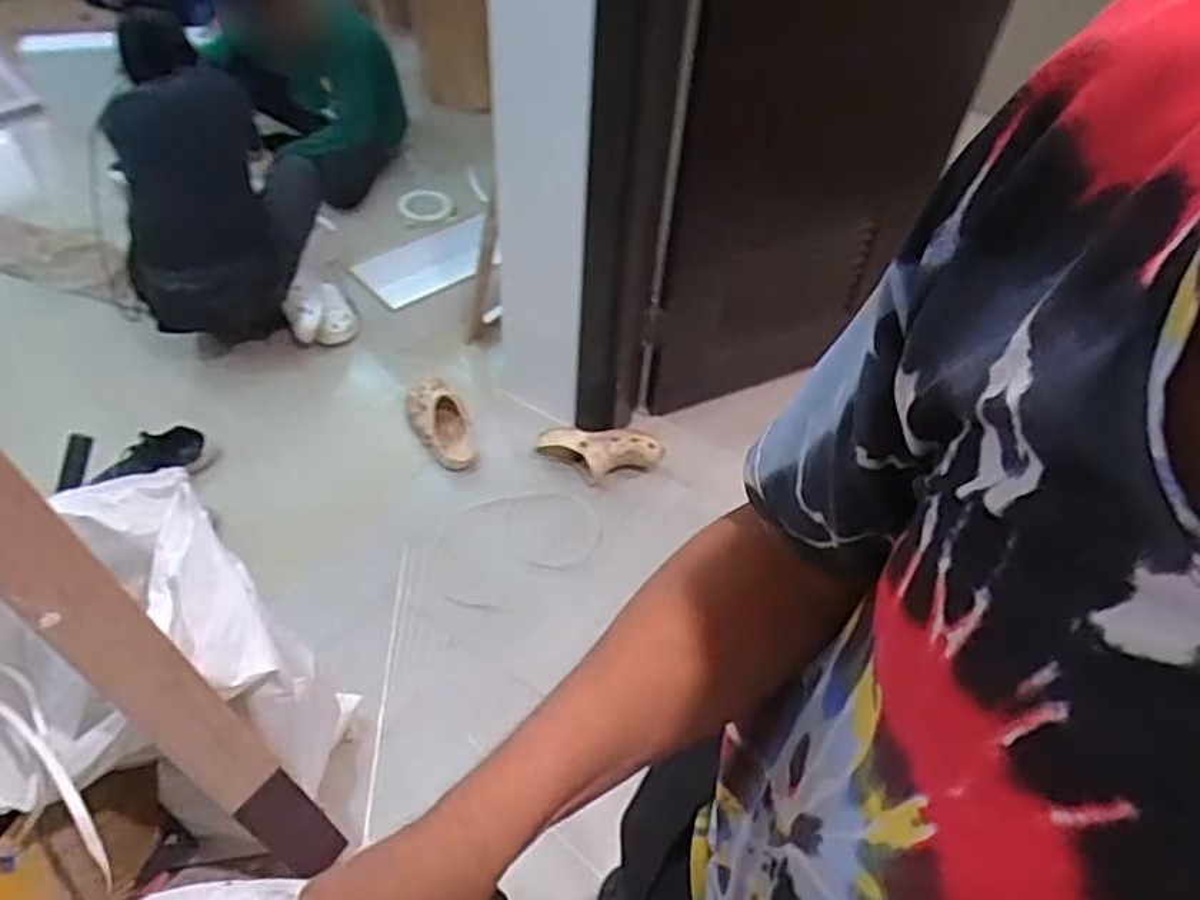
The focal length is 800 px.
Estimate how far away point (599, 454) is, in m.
1.728
